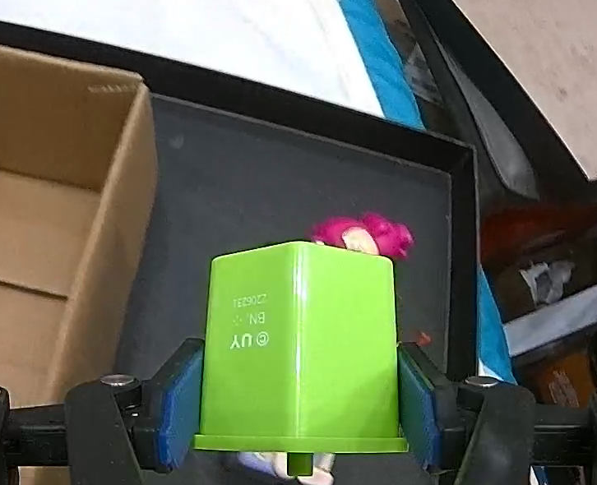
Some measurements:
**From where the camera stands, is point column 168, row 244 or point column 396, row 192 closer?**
Point column 168, row 244

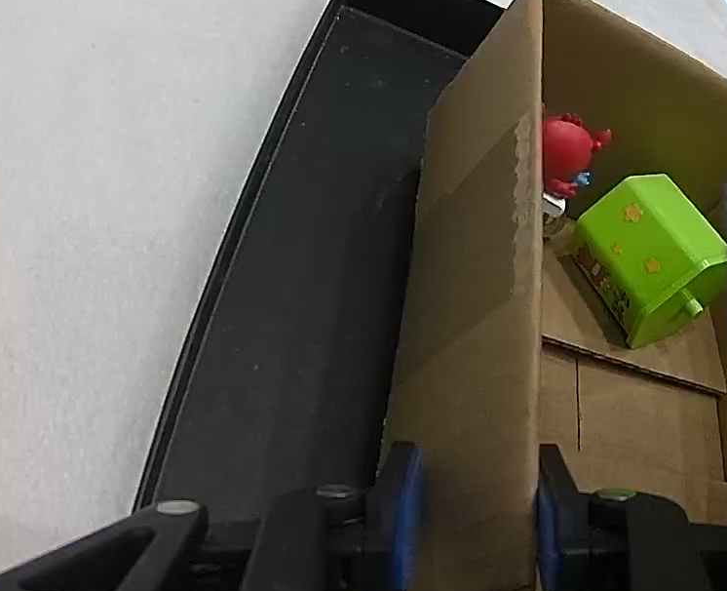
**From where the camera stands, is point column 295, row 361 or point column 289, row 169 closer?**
Point column 295, row 361

